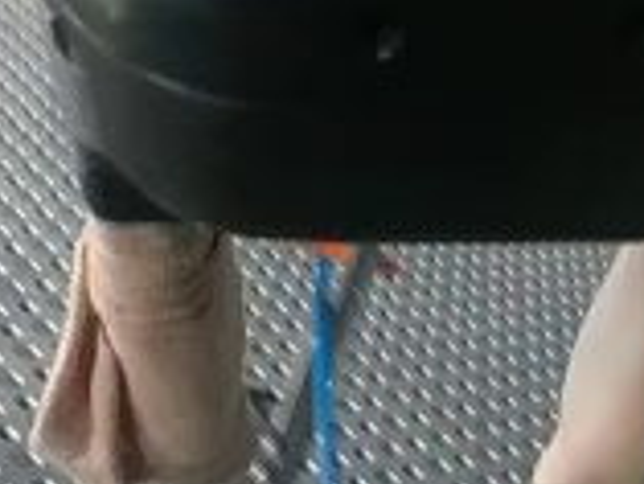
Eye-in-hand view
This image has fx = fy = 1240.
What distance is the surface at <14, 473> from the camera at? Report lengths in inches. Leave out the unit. 15.5
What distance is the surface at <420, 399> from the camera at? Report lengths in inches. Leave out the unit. 20.3
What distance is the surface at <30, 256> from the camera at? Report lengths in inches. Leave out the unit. 20.5
